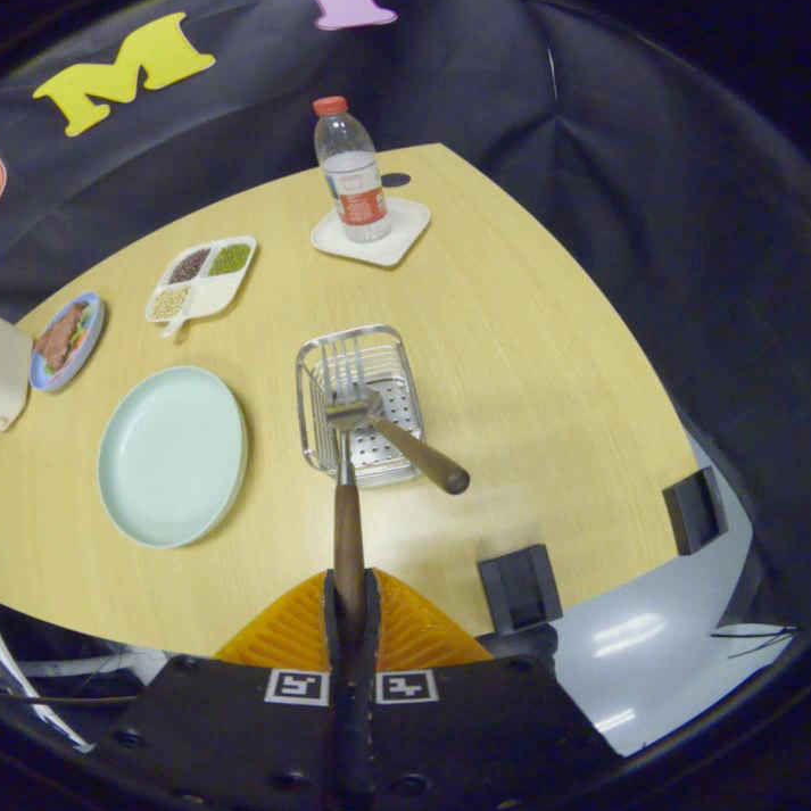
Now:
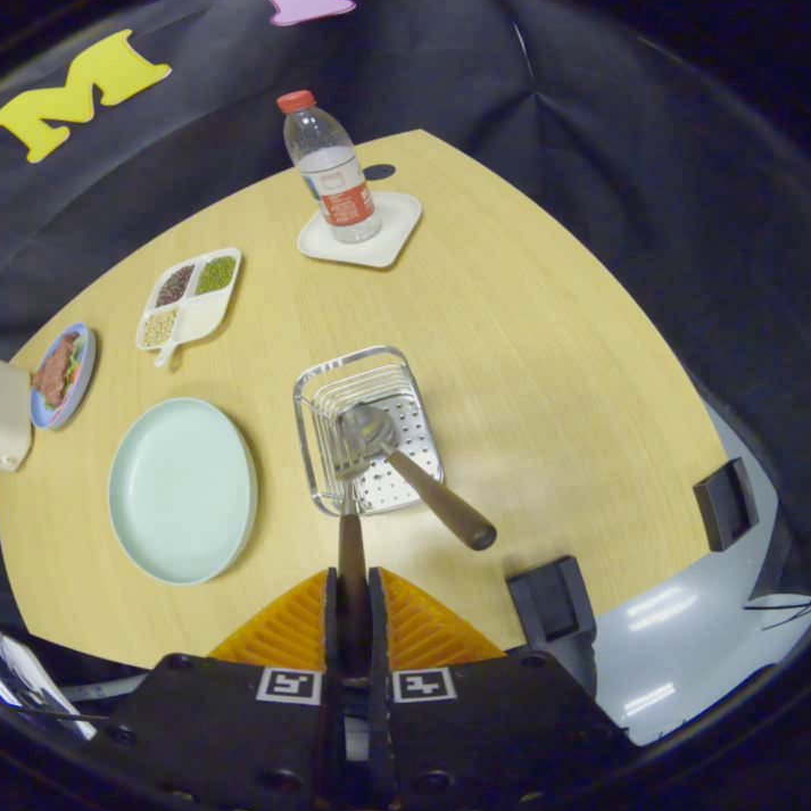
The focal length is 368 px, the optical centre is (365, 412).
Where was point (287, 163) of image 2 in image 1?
[312, 162]
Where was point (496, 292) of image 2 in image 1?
[491, 298]
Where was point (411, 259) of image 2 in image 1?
[414, 261]
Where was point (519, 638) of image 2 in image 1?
[487, 625]
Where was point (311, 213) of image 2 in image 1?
[327, 210]
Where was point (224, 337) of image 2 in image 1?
[232, 316]
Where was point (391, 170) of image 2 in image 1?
[407, 179]
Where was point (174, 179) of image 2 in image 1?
[201, 166]
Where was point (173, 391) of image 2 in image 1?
[176, 361]
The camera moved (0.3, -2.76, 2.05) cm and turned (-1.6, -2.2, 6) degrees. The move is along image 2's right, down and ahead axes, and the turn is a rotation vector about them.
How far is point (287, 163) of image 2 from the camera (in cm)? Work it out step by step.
Same point in image 1: (312, 162)
Lens distortion: too large to triangulate
Depth ≈ 60.1 cm
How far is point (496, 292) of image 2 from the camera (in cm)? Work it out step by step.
Same point in image 1: (491, 298)
Lens distortion: too large to triangulate
Depth ≈ 32.3 cm
